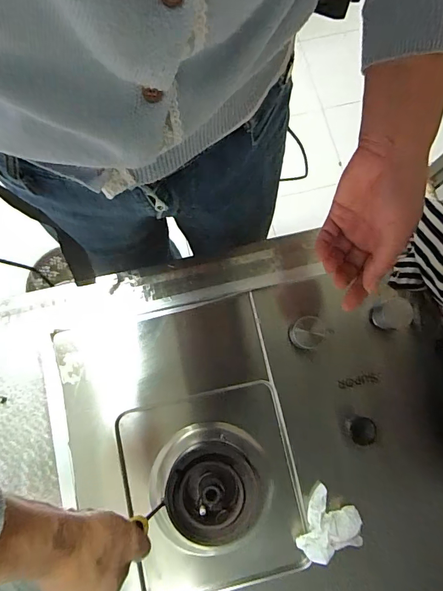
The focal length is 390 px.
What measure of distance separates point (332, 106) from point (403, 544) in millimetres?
1324

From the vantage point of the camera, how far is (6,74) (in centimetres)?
19.1

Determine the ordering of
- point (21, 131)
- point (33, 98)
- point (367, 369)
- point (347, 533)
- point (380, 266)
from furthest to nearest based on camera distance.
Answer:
point (367, 369) → point (347, 533) → point (380, 266) → point (21, 131) → point (33, 98)

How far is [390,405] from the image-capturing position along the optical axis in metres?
0.581

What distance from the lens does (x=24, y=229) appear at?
1.731 metres

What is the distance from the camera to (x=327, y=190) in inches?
55.43

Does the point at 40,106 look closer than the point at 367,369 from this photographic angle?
Yes

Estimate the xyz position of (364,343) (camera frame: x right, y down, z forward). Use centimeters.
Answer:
(22.6, 7.6, 61.5)

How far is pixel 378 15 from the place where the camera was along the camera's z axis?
0.286 m

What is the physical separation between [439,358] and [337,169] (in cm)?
105.1

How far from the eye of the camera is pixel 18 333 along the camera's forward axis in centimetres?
50.3

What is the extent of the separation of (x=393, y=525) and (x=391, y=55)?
587mm

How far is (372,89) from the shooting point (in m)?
0.307

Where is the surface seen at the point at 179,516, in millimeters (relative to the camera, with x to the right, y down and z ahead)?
(-47, 242, 426)

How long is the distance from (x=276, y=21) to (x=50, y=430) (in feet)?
1.550

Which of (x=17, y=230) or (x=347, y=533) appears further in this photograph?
(x=17, y=230)

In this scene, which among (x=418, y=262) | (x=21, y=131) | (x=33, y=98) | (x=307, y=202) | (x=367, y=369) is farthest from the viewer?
(x=307, y=202)

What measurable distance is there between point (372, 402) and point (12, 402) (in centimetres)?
50.9

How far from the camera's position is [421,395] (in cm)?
53.9

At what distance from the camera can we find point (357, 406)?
2.036ft

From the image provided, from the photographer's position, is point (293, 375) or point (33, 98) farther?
point (293, 375)

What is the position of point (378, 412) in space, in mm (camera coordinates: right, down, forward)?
(240, 179, 597)

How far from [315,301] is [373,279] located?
1.147 feet
